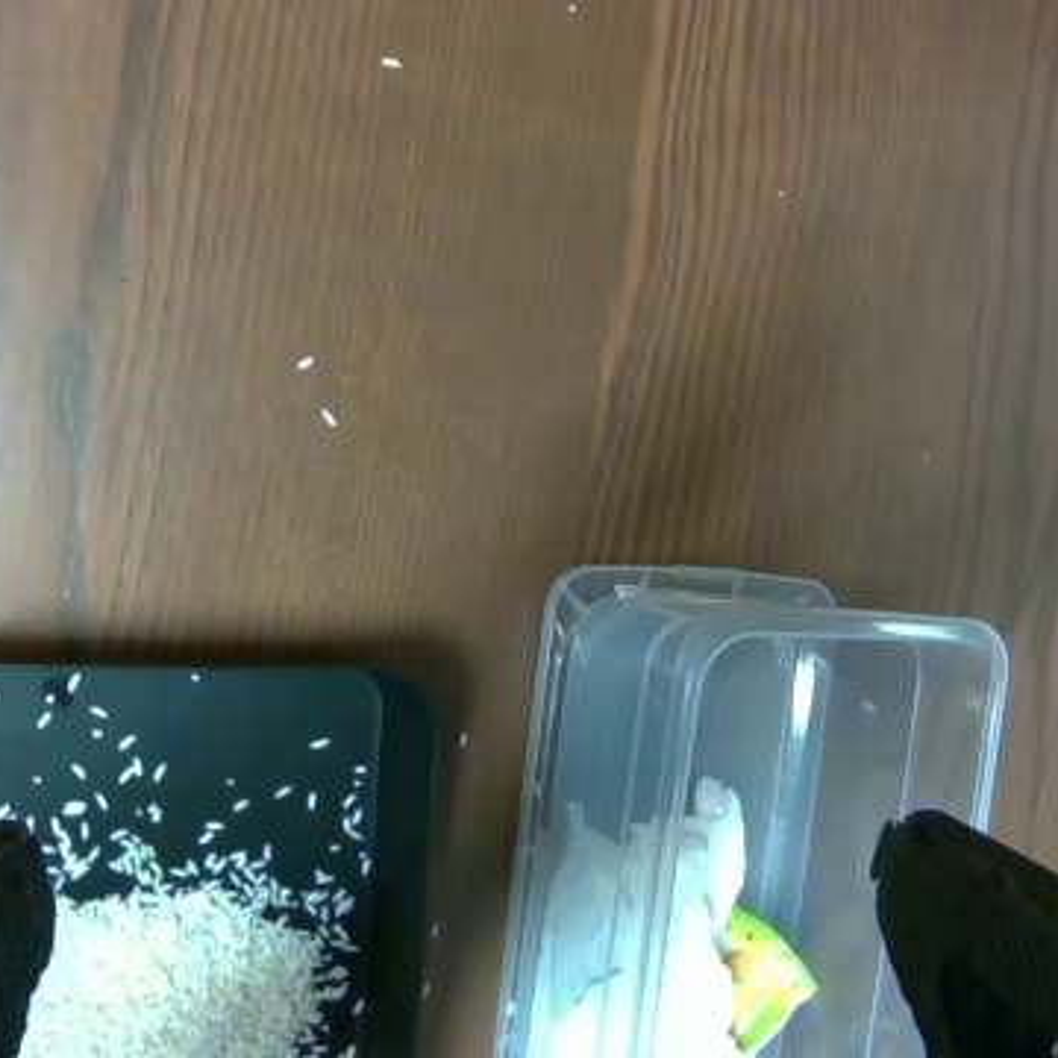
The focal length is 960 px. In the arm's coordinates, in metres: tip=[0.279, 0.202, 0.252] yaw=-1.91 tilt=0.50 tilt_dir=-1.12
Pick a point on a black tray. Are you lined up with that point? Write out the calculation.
Black tray: pixel (224, 721)
Going straight down, the gripper lands at: (191, 547)
Gap right in the picture ≈ 0.010 m
Gap up in the picture ≈ -0.063 m
Picture right, in the arm's axes = (cos(yaw), sin(yaw)) = (cos(-1.91), sin(-1.91)) = (-0.333, -0.943)
Picture up, in the arm's axes = (-sin(yaw), cos(yaw)) = (0.943, -0.333)
Move = gap right × picture right + gap up × picture up = 0.010 × (-0.333, -0.943) + (-0.063) × (0.943, -0.333) = (-0.063, 0.012) m
New position = tip + move = (0.279, 0.202) + (-0.063, 0.012) = (0.216, 0.214) m
Distance to move = √((-0.063)² + 0.012²) = 0.064 m
Lined up (within 0.02 m)? 0.064 ≥ 0.02, so no
